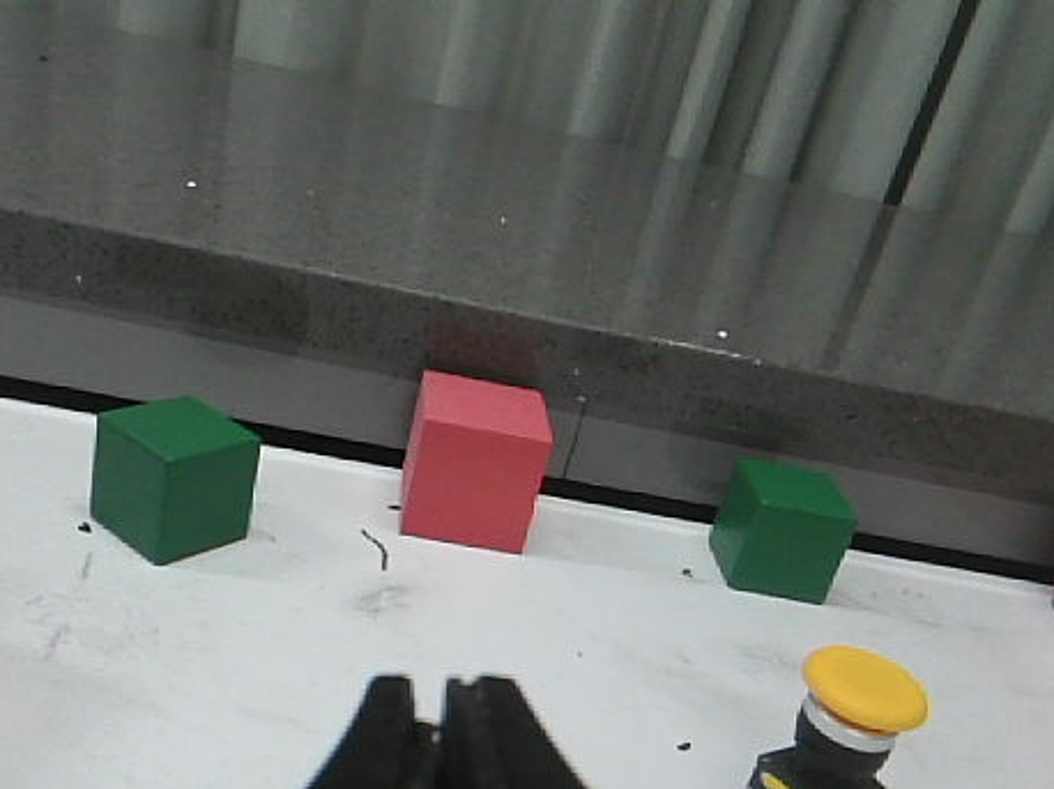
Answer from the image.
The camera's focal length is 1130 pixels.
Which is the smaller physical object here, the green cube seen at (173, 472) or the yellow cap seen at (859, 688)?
The yellow cap.
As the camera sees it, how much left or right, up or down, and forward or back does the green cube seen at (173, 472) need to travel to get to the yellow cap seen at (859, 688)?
Right: 0.232m, then down: 0.068m, then back: 0.094m.
